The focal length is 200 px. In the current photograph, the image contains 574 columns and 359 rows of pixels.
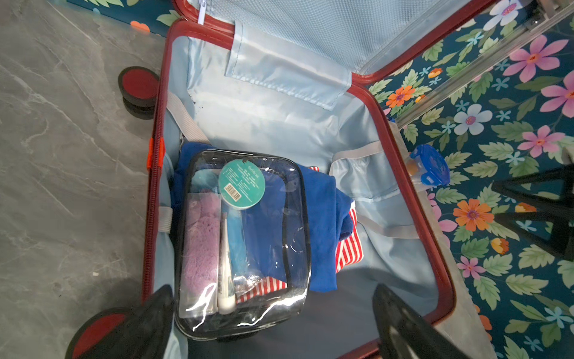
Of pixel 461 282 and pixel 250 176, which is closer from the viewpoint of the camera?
pixel 250 176

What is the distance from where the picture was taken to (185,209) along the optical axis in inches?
8.55

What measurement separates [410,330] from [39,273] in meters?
0.325

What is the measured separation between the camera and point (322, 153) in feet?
1.510

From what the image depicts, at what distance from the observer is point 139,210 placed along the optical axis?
0.270m

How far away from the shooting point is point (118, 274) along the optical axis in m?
0.234

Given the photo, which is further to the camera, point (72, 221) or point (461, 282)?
point (461, 282)

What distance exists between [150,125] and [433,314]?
1.650 feet

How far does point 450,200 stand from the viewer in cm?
64.0

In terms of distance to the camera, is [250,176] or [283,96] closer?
[250,176]

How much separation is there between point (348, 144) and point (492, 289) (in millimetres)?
551

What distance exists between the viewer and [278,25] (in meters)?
0.327

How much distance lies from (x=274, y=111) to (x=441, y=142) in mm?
612

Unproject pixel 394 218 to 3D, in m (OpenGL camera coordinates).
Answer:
(0.230, -0.066, -0.387)

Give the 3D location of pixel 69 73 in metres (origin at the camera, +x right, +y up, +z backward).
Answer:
(-0.305, 0.149, -0.295)

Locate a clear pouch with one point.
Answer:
(202, 242)

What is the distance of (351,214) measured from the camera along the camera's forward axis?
0.357 m

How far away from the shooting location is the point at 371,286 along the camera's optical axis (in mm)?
376
